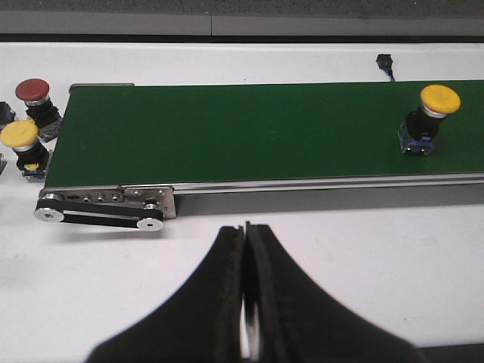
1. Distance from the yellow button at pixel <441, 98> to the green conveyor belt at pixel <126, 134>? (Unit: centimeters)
Approximately 33.3 cm.
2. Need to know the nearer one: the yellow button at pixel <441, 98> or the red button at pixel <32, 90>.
The yellow button.
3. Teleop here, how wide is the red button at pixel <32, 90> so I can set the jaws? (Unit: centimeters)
Approximately 3.7 cm.
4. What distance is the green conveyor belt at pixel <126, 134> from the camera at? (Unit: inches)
Approximately 16.6 in.
